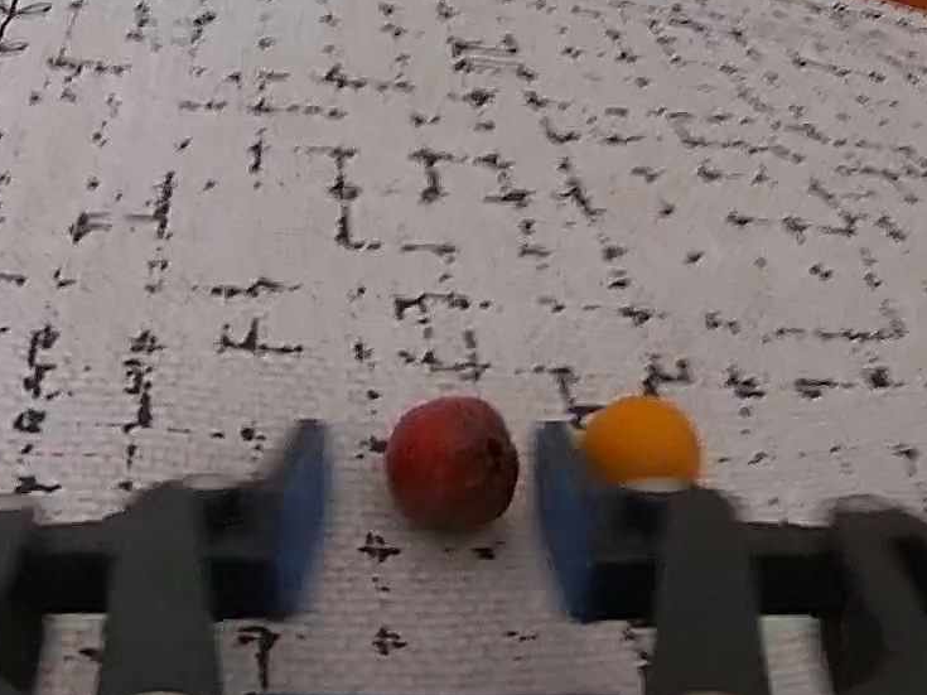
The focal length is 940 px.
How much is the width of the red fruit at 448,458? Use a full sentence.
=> Edge to edge, the red fruit at 448,458 spans 2.2 centimeters.
